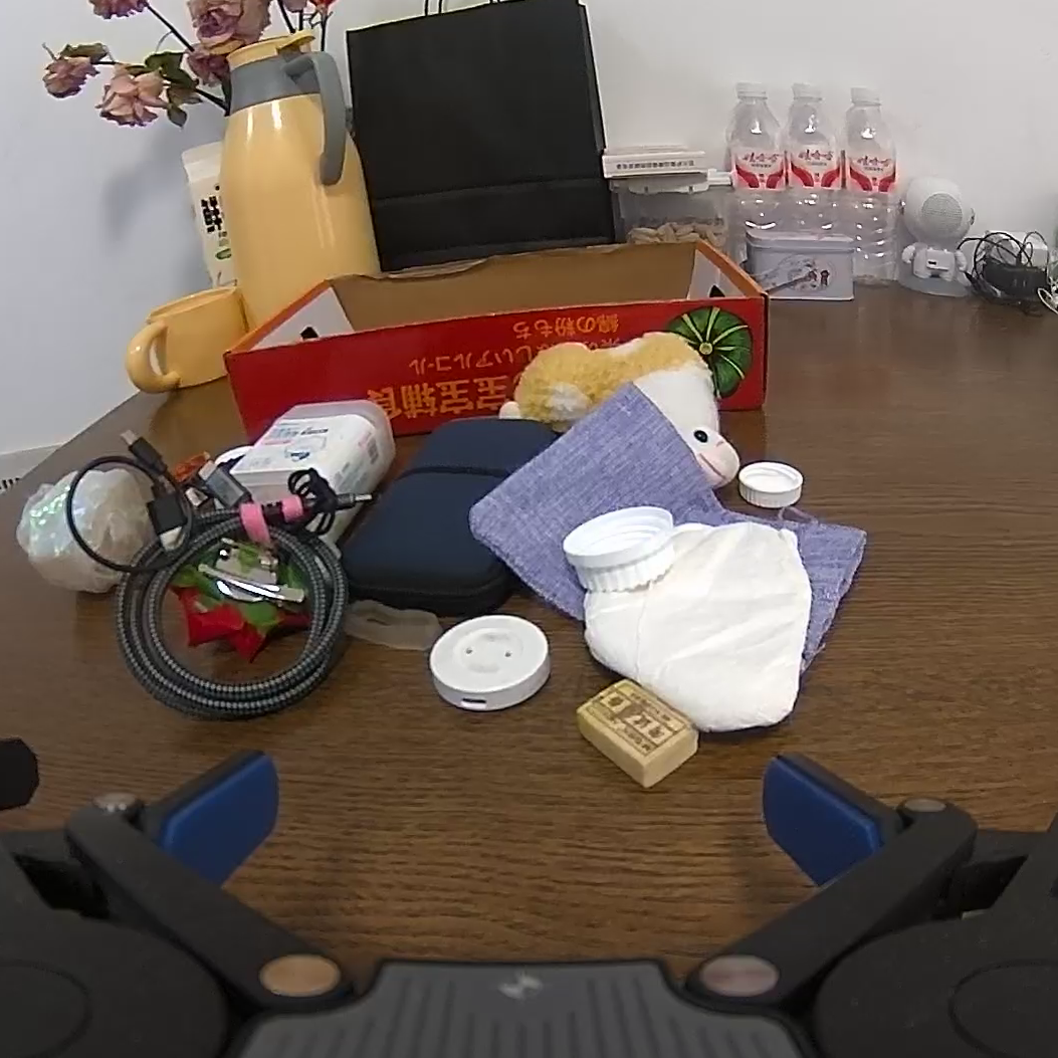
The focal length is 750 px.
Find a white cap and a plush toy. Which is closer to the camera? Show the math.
White cap: pixel (489, 664), depth ≈ 25.1 cm
Plush toy: pixel (568, 379), depth ≈ 37.7 cm
Compare the depths: 25.1 < 37.7
Closer to the camera: white cap
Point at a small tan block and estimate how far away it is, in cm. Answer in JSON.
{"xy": [640, 732], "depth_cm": 21.2}
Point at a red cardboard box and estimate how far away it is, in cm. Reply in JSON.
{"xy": [428, 343], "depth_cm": 41.5}
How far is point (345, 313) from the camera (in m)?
0.628
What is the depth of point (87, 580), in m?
0.325
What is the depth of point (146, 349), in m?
0.594
